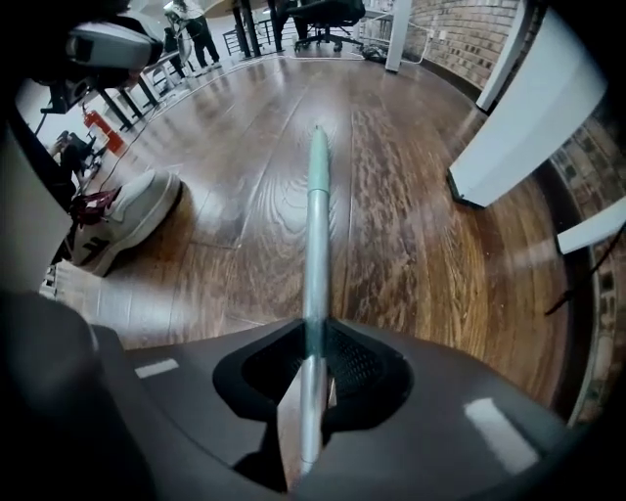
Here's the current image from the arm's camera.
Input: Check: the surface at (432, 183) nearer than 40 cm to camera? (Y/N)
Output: Y.
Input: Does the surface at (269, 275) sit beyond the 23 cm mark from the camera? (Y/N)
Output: N.
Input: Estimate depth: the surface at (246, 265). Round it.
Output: That's 12 cm.
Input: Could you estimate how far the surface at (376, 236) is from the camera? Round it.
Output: Estimated at 13 cm.
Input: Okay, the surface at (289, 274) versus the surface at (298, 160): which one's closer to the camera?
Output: I'd say the surface at (289, 274).
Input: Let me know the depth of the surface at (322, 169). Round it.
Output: 14 cm.
